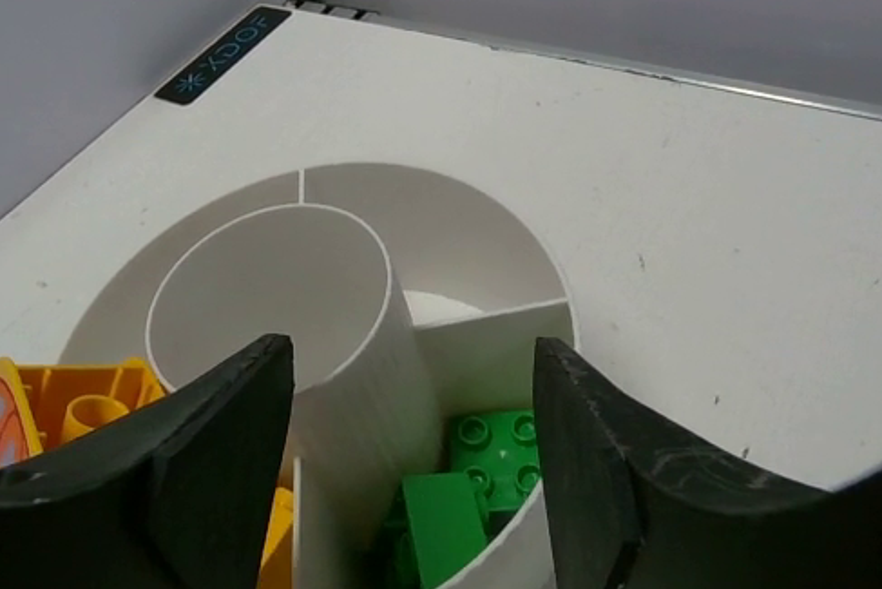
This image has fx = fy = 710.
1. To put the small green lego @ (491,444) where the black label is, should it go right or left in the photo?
Left.
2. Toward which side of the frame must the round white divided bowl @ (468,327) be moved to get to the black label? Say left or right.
Left.
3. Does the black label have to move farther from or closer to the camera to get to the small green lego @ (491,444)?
Closer.
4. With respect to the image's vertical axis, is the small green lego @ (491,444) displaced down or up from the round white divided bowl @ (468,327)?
Down.
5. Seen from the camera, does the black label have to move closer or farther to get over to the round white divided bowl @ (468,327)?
Closer.
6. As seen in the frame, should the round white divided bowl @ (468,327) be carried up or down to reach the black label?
Up.
